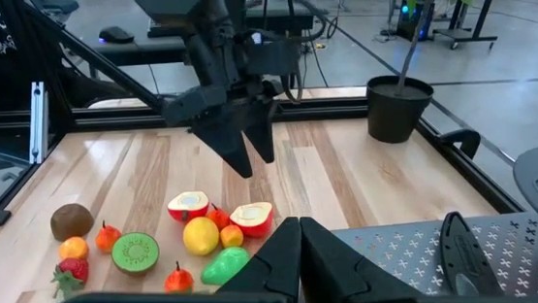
To swap the places of the orange fruit at [74, 247] and the green pear, which way in the image must the orange fruit at [74, 247] move, left or right?
A) right
B) left
-> A) right
If the photo were rotated 90 degrees counterclockwise, would the orange fruit at [74, 247] appear below or above the green pear?
A) below
B) above
-> A) below
A person stands in front of the camera, facing it. Which of their hands, left or right, is farther from the green fruit at [135, 248]?
A) right
B) left
-> B) left
